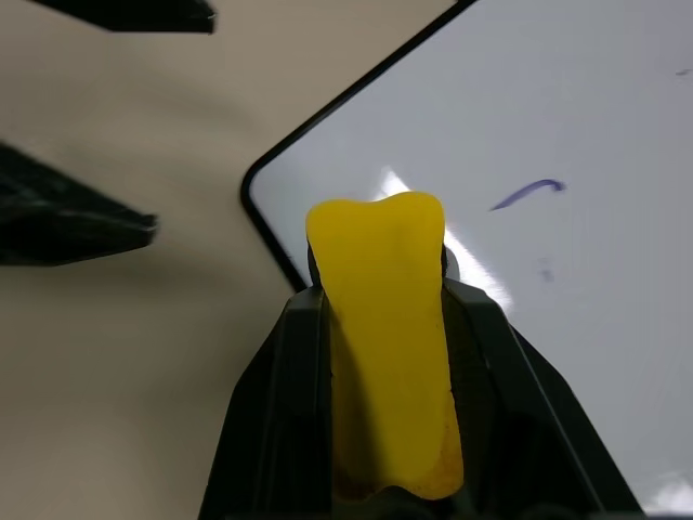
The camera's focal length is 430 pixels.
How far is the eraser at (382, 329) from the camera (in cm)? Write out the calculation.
Physical size ≈ 6.2 cm
Edges: (373, 202), (395, 484)
Size in pixels = √((395 − 373)² + (484 − 202)²) = 283 px
Distance from the camera = focal length × physical size ÷ size in pixels = 430 × 6.2 ÷ 283 = 9.4 cm
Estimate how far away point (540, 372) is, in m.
0.07
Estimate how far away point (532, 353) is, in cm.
7.2
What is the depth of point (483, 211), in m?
0.14
